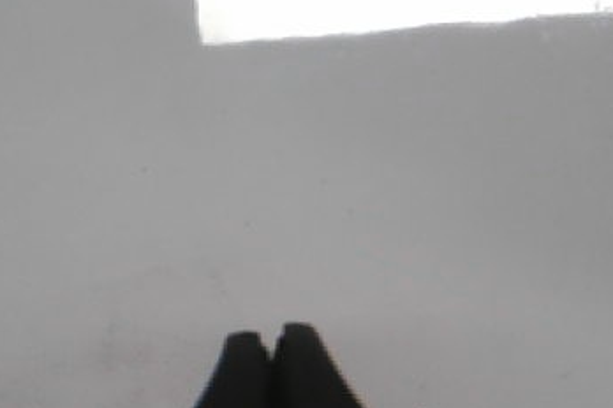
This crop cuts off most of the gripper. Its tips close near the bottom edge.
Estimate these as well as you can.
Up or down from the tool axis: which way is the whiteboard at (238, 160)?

down

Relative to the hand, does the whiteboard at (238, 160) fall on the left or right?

left

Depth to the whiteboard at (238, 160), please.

about 10.6in

